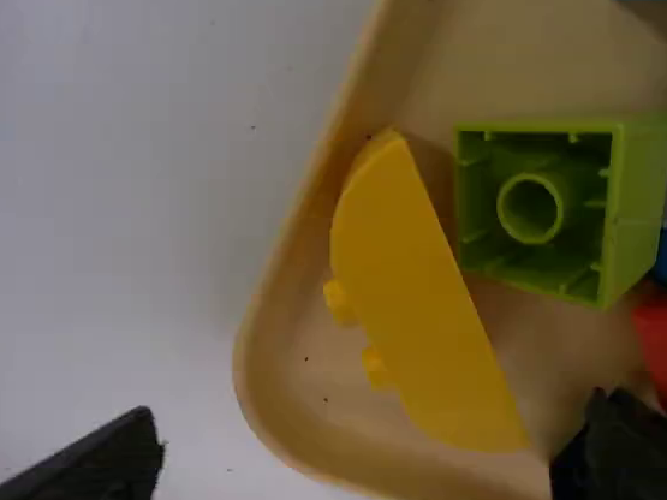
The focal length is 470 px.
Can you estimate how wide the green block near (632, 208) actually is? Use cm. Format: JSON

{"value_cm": 4.0}

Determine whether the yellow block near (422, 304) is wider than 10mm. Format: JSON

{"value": true}

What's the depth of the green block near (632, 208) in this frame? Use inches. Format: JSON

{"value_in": 3.2}

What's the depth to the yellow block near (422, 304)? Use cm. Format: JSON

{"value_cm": 8.5}

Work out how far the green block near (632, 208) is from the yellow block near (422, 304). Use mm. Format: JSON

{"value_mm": 40}

